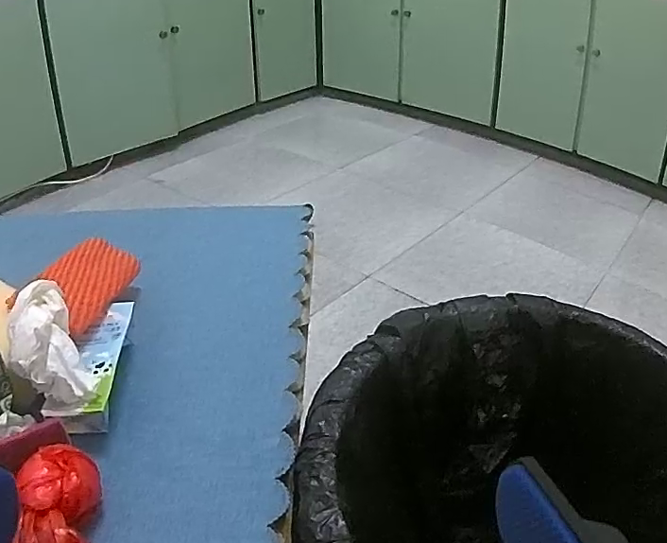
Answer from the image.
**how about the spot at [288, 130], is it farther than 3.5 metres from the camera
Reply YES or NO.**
NO

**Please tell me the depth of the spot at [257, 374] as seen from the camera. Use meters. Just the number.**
0.41

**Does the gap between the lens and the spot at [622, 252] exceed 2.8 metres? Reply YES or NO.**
NO

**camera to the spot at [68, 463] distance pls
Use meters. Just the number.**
0.28

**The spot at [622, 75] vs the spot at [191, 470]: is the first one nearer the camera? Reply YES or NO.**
NO

